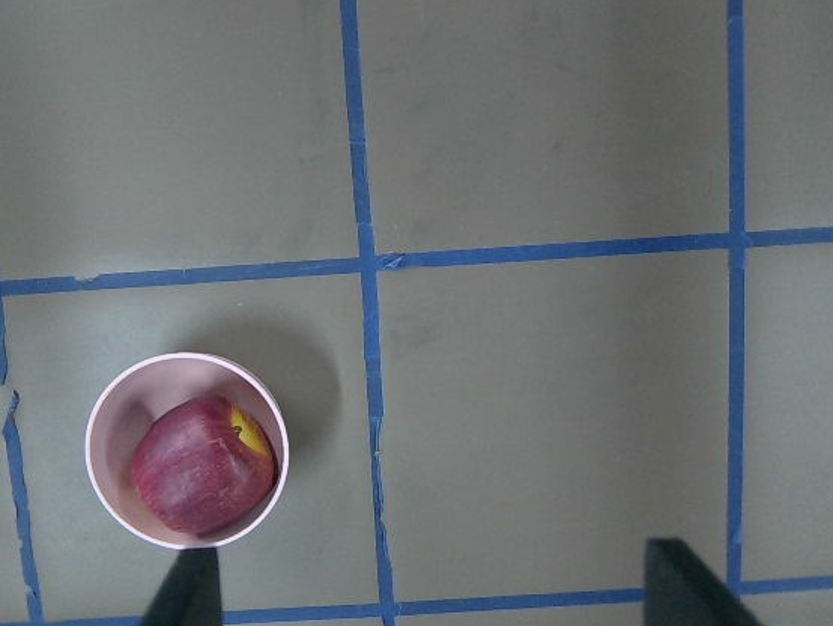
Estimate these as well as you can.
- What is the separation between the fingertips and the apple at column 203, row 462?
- It measures 10.3 in.
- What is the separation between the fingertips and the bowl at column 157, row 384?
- It measures 12.9 in.
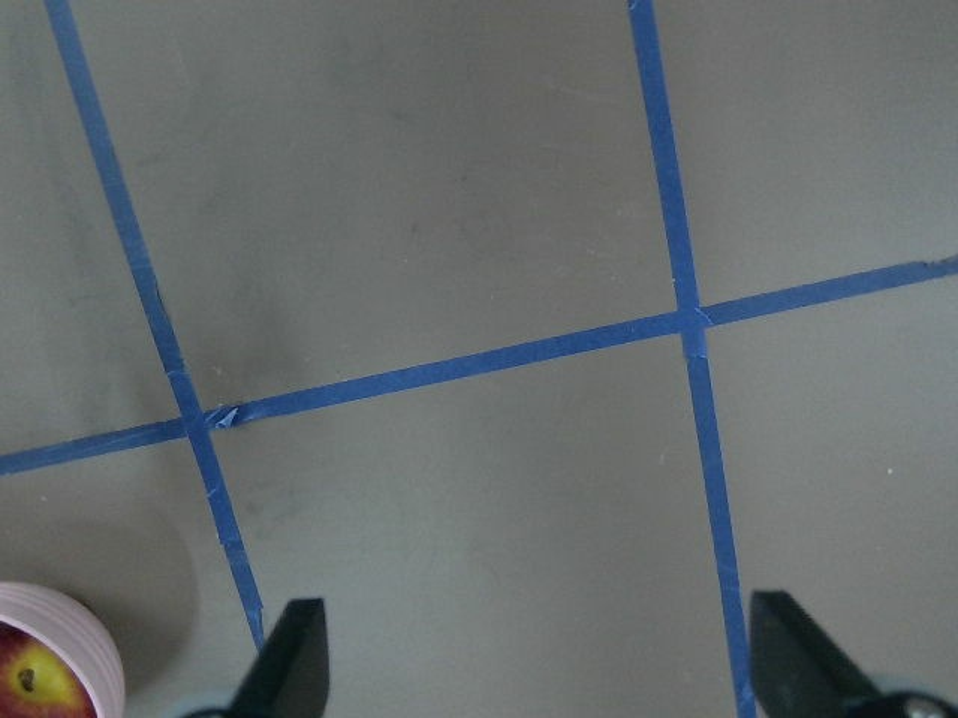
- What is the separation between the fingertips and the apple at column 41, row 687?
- It measures 10.6 in.
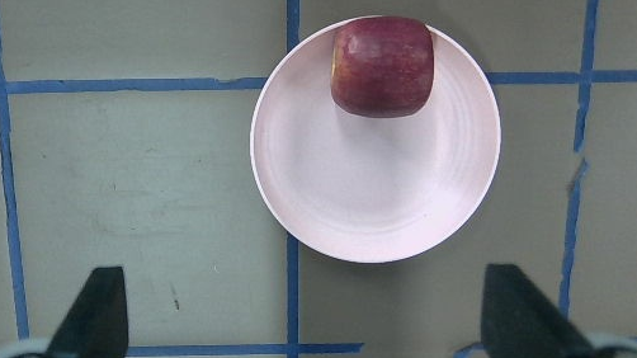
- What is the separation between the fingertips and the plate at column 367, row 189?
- It measures 13.8 in.
